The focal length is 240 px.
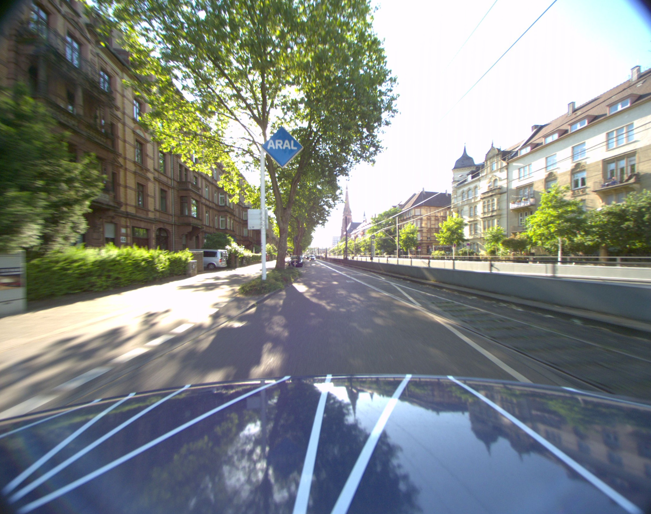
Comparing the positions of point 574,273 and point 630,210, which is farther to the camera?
point 630,210

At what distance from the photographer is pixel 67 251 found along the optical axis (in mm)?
7802

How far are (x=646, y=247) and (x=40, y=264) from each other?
3971 cm

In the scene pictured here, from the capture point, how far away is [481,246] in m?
43.4

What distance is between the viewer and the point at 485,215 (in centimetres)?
4135

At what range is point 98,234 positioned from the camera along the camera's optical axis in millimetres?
15473

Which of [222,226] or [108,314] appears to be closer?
[108,314]

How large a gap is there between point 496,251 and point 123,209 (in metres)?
43.6

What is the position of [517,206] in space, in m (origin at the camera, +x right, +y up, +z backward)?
(29.11, 7.60, -34.97)

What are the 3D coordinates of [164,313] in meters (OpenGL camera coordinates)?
(-4.56, -1.60, -6.78)

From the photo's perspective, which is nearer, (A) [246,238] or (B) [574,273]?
(B) [574,273]

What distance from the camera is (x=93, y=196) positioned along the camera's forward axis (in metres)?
8.29

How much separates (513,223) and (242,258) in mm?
41089

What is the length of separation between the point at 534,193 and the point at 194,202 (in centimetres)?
4558

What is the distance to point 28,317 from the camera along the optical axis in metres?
6.20

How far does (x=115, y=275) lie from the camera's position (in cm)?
945

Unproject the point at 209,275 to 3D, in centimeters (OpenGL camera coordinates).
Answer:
(-858, -140, -1762)

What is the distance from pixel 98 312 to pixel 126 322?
166cm

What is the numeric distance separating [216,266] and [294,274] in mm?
10187

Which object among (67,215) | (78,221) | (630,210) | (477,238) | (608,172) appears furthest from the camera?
(477,238)

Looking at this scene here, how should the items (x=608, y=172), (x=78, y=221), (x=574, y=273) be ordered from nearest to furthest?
(x=78, y=221) → (x=574, y=273) → (x=608, y=172)

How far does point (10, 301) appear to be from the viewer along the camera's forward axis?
5.83 metres

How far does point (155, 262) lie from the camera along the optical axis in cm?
1188
